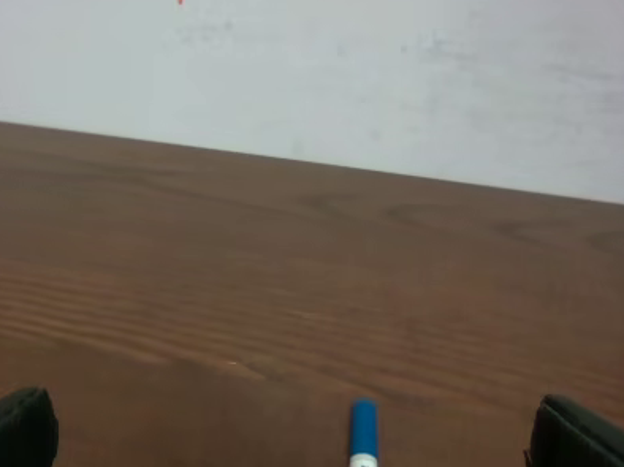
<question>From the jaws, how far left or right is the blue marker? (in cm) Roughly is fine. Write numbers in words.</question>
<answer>Four centimetres right</answer>
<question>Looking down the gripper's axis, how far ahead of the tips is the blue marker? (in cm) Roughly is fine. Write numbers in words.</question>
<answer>Fourteen centimetres</answer>
